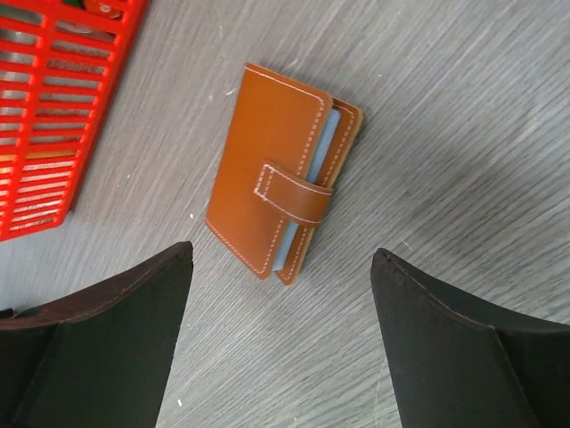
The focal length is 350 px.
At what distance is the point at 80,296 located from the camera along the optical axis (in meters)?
0.09

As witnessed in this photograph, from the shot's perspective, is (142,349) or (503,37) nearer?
(142,349)

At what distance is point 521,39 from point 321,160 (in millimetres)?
91

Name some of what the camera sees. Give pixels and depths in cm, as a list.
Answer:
- red plastic basket (53, 117): 27.2 cm
- card holder (283, 197): 17.5 cm

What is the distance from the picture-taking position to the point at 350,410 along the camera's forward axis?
0.20 m

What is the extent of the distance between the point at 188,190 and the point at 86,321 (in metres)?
0.19

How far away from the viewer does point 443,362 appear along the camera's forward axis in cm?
8.2

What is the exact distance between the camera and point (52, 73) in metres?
0.24

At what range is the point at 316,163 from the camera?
170 millimetres

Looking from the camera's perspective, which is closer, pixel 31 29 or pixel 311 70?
pixel 311 70

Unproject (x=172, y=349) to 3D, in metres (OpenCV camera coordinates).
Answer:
(-0.042, 0.050, 0.126)

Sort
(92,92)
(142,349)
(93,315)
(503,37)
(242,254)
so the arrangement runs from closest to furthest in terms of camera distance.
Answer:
(93,315), (142,349), (503,37), (242,254), (92,92)

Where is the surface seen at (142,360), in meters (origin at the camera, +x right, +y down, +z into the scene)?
(-0.042, 0.043, 0.101)

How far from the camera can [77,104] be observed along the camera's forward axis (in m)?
0.28

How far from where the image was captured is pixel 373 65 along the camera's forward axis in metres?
0.16

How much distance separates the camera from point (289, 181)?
172mm

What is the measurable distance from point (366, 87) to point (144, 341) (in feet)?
0.47

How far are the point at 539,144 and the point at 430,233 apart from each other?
0.05m
